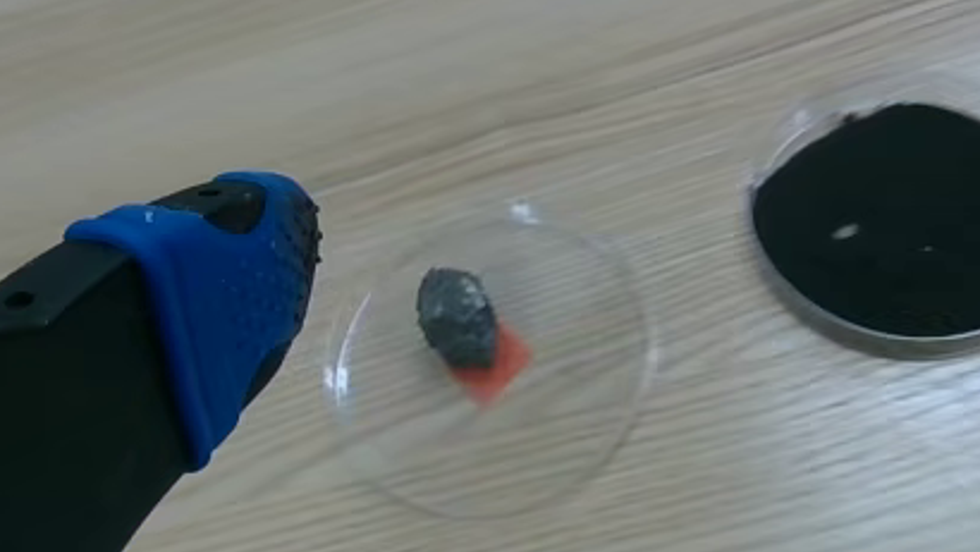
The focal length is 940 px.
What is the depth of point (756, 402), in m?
0.246
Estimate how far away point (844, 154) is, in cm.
28.3
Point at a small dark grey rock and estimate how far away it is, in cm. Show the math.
Position in the image: (455, 314)
Edges: (456, 271), (456, 366)
Span in the image = 366 - 271 = 95 px
Real span ≈ 2.6 cm
Depth = focal length × real span / span in the image = 940 × 2.6 / 95 = 25.7 cm
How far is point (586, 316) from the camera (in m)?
0.269
